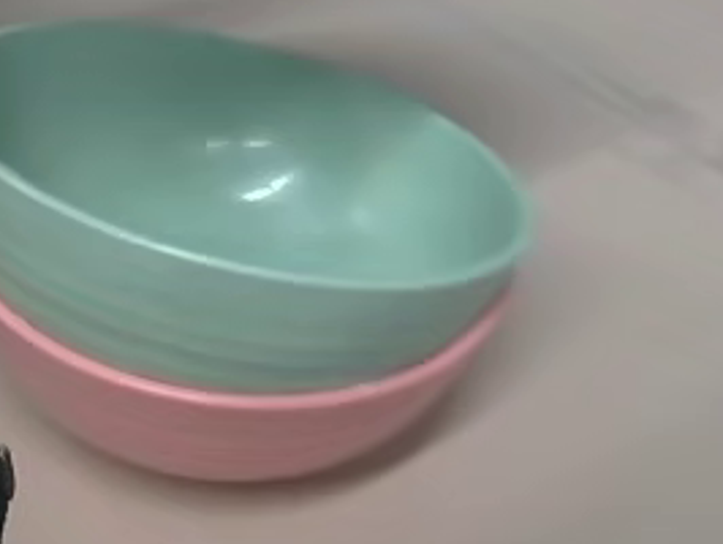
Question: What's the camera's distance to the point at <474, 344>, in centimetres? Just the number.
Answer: 24.6

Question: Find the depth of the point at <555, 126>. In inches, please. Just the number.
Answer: 16.5

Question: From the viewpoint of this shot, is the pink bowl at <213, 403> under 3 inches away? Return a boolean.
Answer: false

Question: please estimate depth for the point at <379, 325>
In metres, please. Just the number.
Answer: 0.217

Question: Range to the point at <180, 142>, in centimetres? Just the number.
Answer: 30.8

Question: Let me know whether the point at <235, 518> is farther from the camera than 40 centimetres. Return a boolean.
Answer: false

